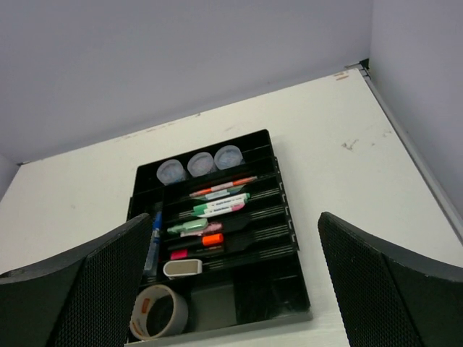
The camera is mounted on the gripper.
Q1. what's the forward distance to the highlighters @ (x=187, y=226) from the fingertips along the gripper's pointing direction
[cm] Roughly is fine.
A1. 20 cm.

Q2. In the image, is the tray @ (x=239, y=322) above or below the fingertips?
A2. Below.

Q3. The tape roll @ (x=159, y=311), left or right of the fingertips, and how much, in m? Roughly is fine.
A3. 0.14 m to the left.

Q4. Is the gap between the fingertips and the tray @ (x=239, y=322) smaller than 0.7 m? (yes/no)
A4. Yes.

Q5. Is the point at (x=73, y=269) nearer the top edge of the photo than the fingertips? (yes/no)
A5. No.

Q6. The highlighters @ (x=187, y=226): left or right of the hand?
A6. Left.

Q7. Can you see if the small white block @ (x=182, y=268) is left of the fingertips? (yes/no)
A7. Yes.

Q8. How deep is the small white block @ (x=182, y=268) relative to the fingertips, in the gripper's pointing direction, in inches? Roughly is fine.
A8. 5 in.

